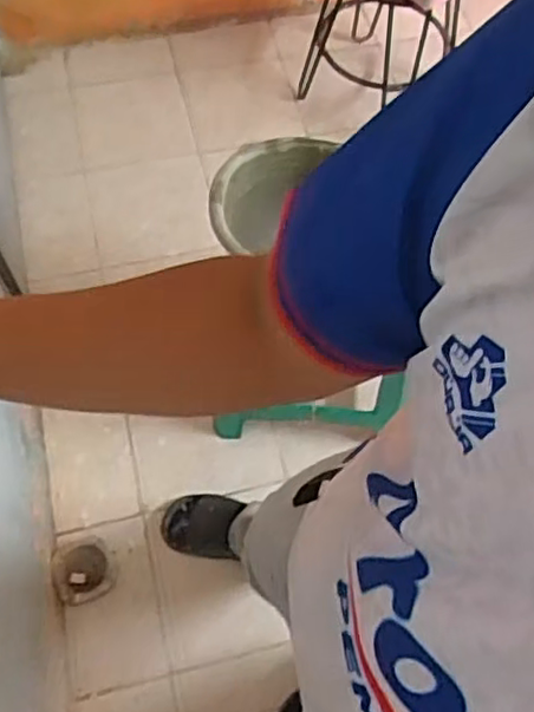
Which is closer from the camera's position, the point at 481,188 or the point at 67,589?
the point at 481,188

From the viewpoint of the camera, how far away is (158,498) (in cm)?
160.2

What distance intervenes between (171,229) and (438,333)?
1827mm

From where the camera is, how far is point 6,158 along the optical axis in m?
1.925

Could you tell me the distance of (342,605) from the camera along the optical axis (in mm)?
411

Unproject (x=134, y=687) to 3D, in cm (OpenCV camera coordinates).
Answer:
(-23.9, 59.5, 141.0)

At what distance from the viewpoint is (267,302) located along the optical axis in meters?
0.463

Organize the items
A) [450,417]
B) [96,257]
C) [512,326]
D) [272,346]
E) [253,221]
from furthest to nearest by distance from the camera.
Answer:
1. [96,257]
2. [253,221]
3. [272,346]
4. [450,417]
5. [512,326]

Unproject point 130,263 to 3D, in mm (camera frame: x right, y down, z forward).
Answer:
(-355, -243, 1953)

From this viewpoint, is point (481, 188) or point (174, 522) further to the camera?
point (174, 522)

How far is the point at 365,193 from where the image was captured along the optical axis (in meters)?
0.354

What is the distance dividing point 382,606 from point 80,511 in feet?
4.252

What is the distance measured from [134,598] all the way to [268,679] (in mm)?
293

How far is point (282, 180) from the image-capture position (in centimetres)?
118.3

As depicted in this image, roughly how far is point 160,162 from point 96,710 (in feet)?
4.224

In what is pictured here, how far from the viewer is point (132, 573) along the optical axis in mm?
1499

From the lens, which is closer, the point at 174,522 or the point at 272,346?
the point at 272,346

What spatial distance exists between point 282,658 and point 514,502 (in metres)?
1.281

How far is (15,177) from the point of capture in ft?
6.339

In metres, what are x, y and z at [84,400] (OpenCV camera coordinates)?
(-0.111, 0.026, 0.464)

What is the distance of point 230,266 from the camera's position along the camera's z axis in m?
0.463

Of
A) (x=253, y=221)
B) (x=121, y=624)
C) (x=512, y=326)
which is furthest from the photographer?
(x=121, y=624)

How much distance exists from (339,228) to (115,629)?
49.96 inches
